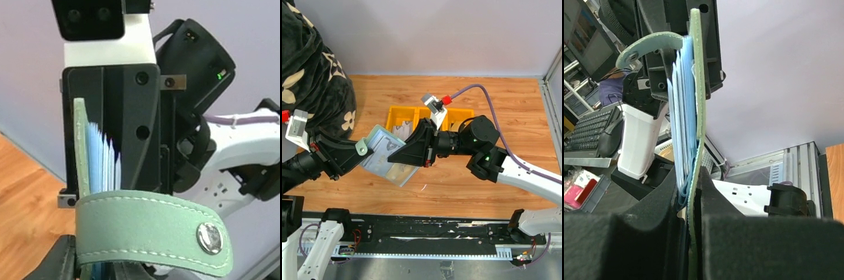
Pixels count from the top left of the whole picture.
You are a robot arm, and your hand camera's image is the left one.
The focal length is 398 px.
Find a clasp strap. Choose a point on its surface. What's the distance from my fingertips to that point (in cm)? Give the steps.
Where the fingertips would meet: at (96, 243), depth ≈ 14.9 cm
Clasp strap: at (151, 238), depth ≈ 11.2 cm
Forward = object depth - fingertip depth = 11.2 - 14.9 = -3.7 cm
Right of the fingertips ≈ 1.6 cm
Down from the fingertips ≈ -0.6 cm
Distance = √(forward² + right² + down²) = √((-3.7)² + 1.6² + (-0.6)²) = 4.1 cm
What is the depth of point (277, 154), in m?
0.508
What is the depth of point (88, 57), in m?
0.246
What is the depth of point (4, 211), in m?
0.786
